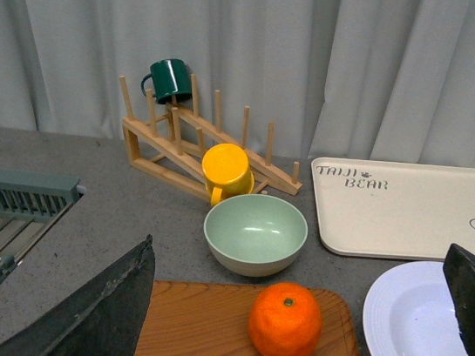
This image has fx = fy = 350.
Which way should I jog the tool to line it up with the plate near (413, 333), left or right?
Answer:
Right
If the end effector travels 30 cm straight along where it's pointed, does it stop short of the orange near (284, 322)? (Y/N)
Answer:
N
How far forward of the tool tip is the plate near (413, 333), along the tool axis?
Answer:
About 18 cm
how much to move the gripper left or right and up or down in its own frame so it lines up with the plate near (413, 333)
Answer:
Right 16 cm; down 27 cm
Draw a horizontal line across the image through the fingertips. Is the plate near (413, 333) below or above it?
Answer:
Below
